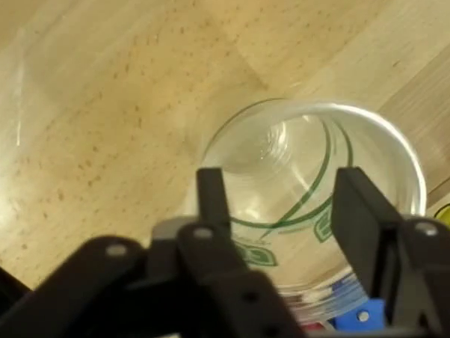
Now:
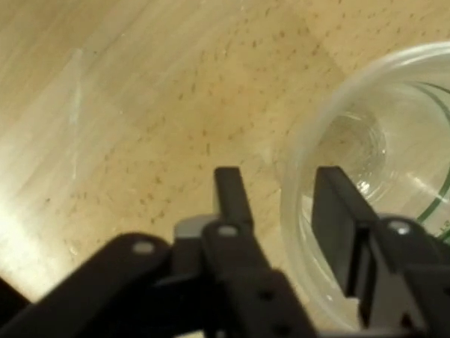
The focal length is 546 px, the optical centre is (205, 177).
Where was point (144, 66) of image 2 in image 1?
[82, 47]
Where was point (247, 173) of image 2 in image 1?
[174, 144]
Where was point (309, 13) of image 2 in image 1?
[232, 6]
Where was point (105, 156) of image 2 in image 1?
[46, 126]
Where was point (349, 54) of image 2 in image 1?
[265, 43]
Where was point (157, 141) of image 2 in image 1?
[93, 114]
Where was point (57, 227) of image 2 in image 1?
[2, 188]
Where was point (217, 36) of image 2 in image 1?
[148, 22]
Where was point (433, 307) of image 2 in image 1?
on the gripper
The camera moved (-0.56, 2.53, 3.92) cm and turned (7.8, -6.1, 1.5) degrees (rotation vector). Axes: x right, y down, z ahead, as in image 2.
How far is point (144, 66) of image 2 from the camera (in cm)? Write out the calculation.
Match in image 1: (82, 47)
Lens distortion: small
Without the rotation = (82, 47) rotated by (-7.8, 6.1, -1.5) degrees = (142, 128)
Shift in y = 128 - 66 = 62 px
Pixels from centre = 128 - 177 = -49 px
Depth = (focal length * move down - pixels from centre * move ahead) / shift = (546 * 2.53 - (-49) * 3.92) / 62 = (1381.38 - (-192.08)) / 62 = 1573.46 / 62 = 25.4 cm
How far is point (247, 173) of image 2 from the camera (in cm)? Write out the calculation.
Match in image 1: (174, 144)
Lens distortion: small
Without the rotation = (174, 144) rotated by (-7.8, 6.1, -1.5) degrees = (232, 219)
Shift in y = 219 - 173 = 46 px
Pixels from centre = 219 - 177 = 42 px
Depth = (focal length * move down - pixels from centre * move ahead) / shift = (546 * 2.53 - 42 * 3.92) / 46 = (1381.38 - 164.64) / 46 = 1216.74 / 46 = 26.5 cm
